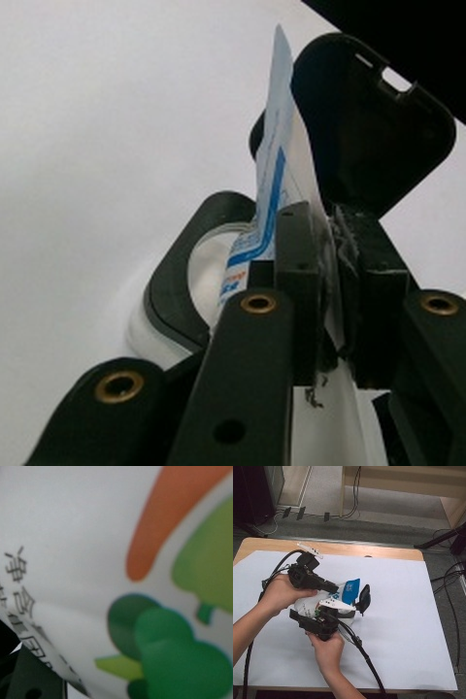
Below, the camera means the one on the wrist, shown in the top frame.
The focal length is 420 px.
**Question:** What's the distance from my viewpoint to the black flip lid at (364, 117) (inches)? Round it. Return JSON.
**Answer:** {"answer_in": 7}

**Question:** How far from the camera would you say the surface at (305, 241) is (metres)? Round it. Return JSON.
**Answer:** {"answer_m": 0.09}

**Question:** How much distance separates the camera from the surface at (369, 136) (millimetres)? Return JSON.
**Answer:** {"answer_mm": 170}

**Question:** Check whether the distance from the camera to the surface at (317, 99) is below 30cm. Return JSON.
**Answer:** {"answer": true}

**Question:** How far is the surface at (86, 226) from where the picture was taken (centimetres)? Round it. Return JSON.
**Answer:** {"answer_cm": 26}

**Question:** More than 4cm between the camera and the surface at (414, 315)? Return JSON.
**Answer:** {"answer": true}

